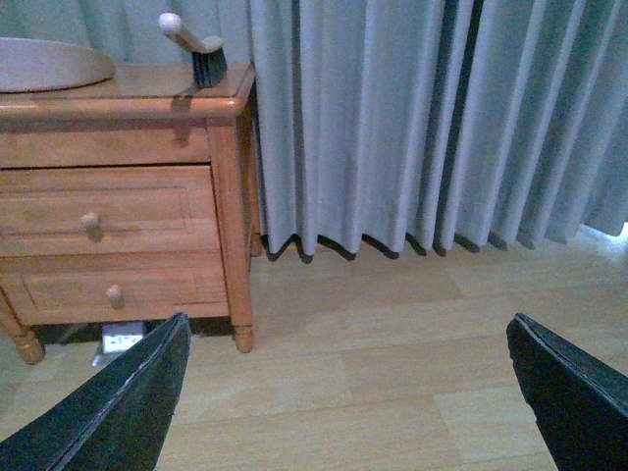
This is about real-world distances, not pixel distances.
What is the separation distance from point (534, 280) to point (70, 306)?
107.7 cm

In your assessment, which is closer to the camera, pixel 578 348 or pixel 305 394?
pixel 578 348

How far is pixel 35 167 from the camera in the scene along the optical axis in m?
0.56

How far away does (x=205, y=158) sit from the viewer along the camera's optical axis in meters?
0.58

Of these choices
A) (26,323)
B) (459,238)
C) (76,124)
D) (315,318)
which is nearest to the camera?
(76,124)

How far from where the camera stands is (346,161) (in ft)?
3.00

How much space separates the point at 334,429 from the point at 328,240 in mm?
604

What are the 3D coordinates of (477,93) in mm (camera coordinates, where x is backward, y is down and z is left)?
(-840, -317, -353)

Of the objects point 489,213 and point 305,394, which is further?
point 489,213

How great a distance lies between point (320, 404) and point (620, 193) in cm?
90.6

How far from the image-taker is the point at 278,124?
0.86 m

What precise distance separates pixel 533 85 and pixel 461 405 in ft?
2.30

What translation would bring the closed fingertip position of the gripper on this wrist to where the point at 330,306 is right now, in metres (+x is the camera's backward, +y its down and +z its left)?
(-0.852, 0.140, -0.031)

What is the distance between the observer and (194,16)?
0.77 metres

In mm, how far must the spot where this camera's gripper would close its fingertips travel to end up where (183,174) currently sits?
542

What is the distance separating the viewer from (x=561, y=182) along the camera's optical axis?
38.67 inches

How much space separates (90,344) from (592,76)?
119.5cm

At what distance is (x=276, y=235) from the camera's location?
982 mm

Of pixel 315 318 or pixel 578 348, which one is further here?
pixel 315 318

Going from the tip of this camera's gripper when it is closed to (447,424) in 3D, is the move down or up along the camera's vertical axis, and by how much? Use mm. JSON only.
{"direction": "down", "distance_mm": 305}

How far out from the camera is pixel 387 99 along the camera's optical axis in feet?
2.83

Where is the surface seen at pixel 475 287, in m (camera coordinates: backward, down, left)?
(-1.007, 0.124, -0.417)

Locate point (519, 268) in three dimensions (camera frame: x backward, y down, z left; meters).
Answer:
(-1.067, 0.078, -0.564)

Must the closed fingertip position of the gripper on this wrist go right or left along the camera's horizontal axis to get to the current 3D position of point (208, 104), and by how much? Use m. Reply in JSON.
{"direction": "left", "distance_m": 0.149}

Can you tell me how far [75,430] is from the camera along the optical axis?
63mm

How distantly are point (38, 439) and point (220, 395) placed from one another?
2.388 feet

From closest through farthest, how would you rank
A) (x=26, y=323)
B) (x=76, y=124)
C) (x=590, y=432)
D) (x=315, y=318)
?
(x=590, y=432) → (x=76, y=124) → (x=26, y=323) → (x=315, y=318)
